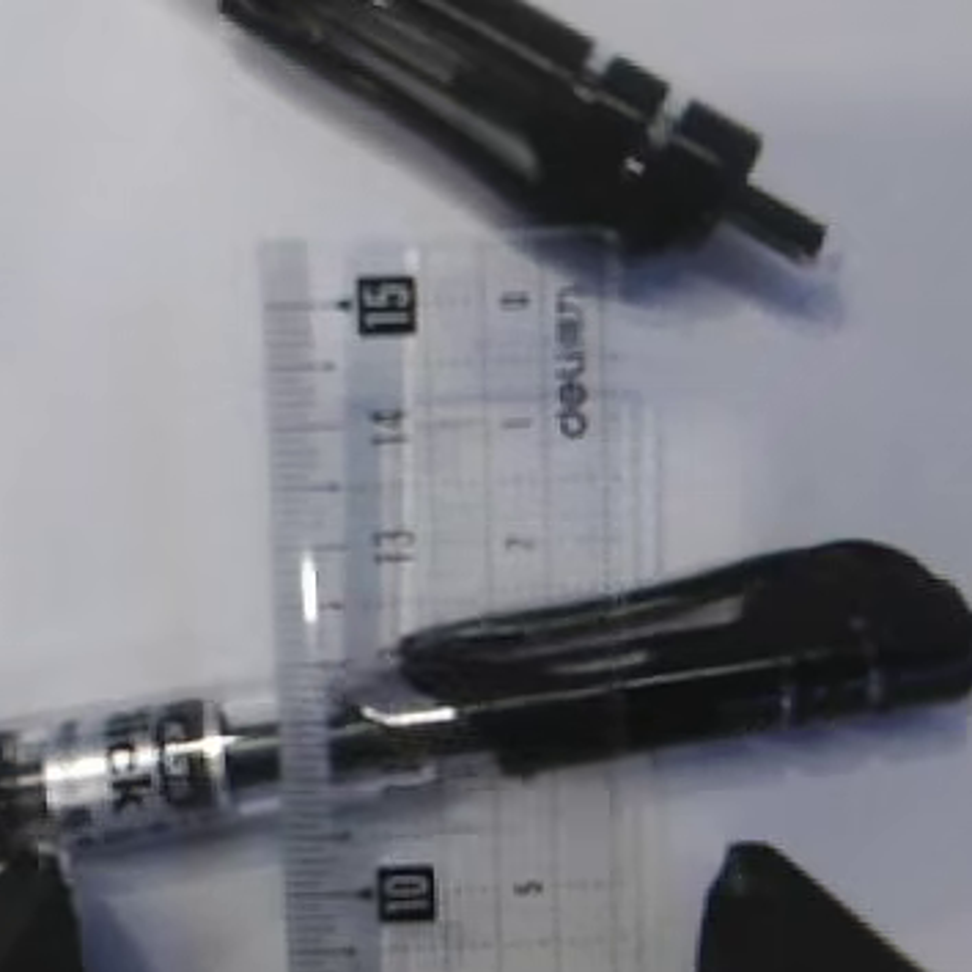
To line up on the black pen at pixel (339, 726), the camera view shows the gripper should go up.
